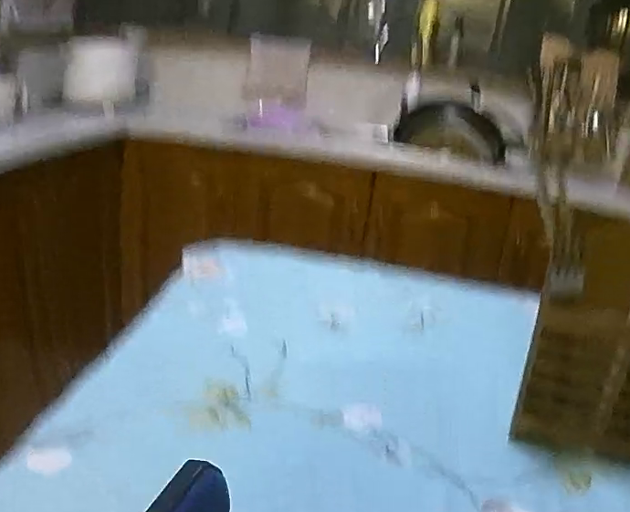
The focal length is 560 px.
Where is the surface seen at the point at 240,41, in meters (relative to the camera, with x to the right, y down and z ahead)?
(-0.301, -0.777, 1.992)

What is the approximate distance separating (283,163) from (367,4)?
33.04 inches

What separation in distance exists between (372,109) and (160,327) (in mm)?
1609

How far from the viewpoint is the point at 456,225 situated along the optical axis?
143.4 cm

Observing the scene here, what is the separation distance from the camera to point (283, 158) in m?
1.460

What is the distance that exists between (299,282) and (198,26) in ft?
5.504

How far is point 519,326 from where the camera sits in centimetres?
60.0

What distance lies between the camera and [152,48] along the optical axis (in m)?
2.035

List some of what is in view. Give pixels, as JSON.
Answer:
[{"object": "worktop", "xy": [307, 371]}, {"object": "slatted wooden utensil holder", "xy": [622, 394]}]

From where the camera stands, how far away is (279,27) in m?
1.977

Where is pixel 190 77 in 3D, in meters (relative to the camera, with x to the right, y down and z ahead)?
(-0.489, -0.661, 2.044)

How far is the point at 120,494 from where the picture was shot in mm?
291

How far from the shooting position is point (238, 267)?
0.671m

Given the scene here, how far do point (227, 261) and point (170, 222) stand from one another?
3.060 ft

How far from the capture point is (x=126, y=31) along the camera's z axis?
6.745ft
